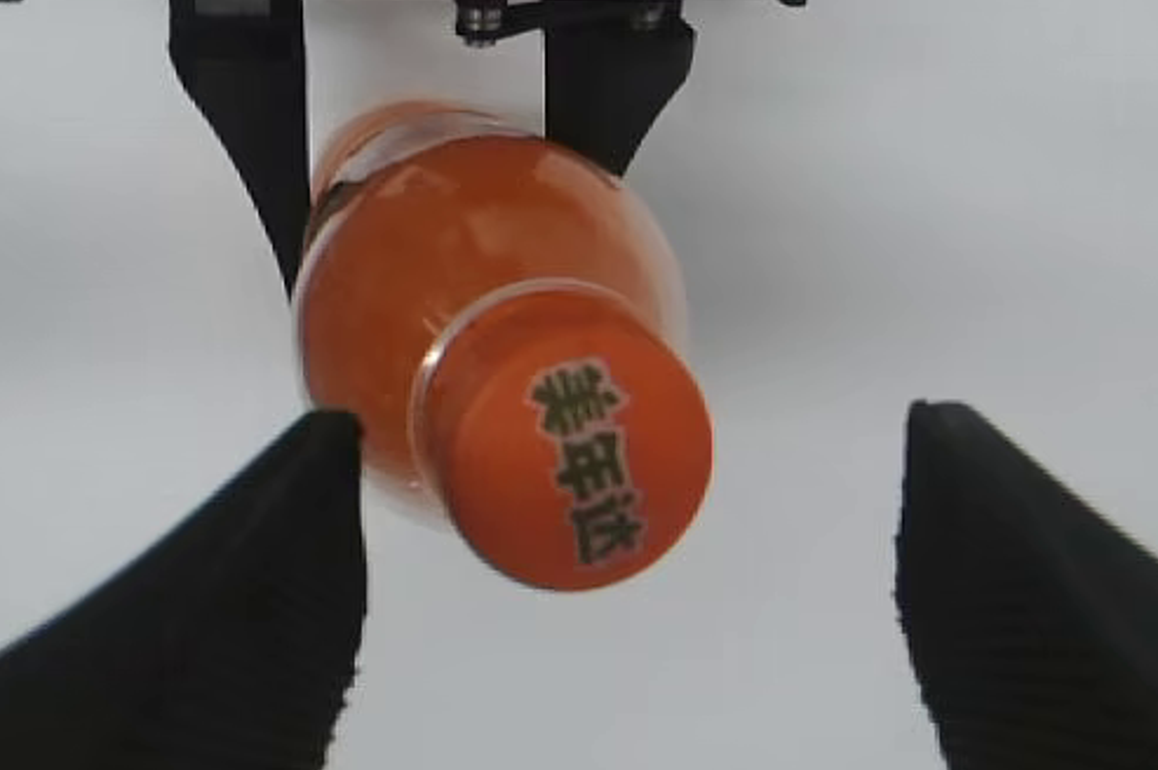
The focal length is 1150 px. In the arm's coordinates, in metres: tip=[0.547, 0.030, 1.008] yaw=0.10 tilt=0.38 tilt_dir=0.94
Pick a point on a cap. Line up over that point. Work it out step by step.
Cap: at (583, 468)
Going straight down, the gripper lands at: (642, 499)
Error right in the image ~ -0.007 m
Error up in the image ~ 0.005 m
Image right, in the arm's axes = (cos(yaw), sin(yaw)) = (cos(0.10), sin(0.10)) = (0.995, 0.100)
Image up, in the arm's axes = (-sin(yaw), cos(yaw)) = (-0.100, 0.995)
Move = error right * image right + error up * image up = -0.007 * (0.995, 0.100) + 0.005 * (-0.100, 0.995) = (-0.007, 0.004) m
New position = tip + move = (0.547, 0.030) + (-0.007, 0.004) = (0.540, 0.034) m
Distance to move = sqrt((-0.007)**2 + 0.004**2) = 0.008 m
Lined up before moving (within 0.02 m)? 0.008 < 0.02, so yes
